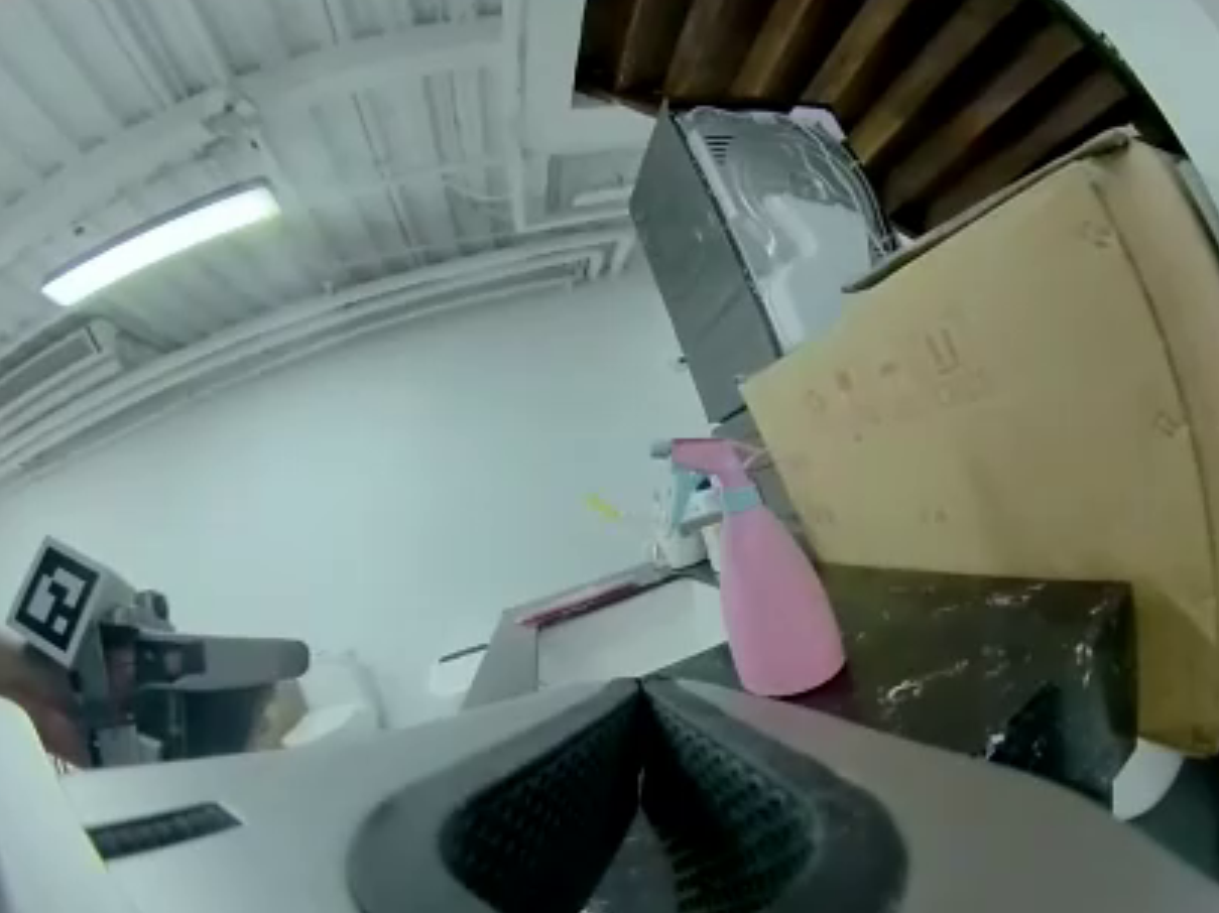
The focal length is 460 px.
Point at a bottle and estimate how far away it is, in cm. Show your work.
Location: (775, 588)
Edge pixels: (719, 573), (802, 547)
Span in the image = √((802 − 719)² + (573 − 547)²) = 87 px
True span ≈ 6.3 cm
Depth = focal length × true span ÷ span in the image = 460 × 6.3 ÷ 87 = 33.3 cm
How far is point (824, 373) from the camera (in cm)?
46.4
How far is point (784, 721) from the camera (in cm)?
8.3
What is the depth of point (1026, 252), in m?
0.232
